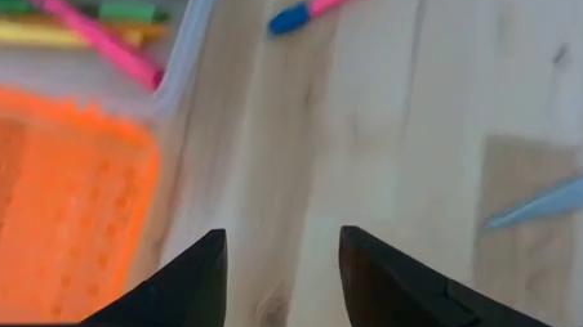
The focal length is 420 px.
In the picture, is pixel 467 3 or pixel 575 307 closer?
pixel 575 307

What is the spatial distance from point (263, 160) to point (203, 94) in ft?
0.177

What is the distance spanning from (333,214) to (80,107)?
14.5 cm

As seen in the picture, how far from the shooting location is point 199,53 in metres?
0.249

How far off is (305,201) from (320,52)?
88mm

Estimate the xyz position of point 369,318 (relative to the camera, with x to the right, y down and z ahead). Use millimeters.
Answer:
(16, 32, 87)

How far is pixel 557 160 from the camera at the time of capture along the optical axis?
23.0 cm

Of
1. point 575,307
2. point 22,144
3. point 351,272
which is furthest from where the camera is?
point 22,144

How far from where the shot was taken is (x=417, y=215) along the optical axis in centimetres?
22.6

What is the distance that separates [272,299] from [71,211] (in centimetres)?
12.5

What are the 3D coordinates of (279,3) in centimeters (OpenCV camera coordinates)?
(-0.8, -9.7, 25.5)

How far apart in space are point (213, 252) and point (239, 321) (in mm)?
146

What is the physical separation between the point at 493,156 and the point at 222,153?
0.145 m

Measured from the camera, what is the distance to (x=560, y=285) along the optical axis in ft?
0.712

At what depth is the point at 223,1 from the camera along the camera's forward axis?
0.256 m

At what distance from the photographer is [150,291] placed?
6.8cm

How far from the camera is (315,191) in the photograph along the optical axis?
0.230 m

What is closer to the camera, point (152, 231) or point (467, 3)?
point (152, 231)

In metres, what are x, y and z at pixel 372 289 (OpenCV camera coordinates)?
(0.016, 0.025, 0.085)

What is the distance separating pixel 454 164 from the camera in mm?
231

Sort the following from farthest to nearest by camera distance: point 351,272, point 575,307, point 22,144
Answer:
point 22,144, point 575,307, point 351,272

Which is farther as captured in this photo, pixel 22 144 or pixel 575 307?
pixel 22 144

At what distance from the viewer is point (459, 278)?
0.219m
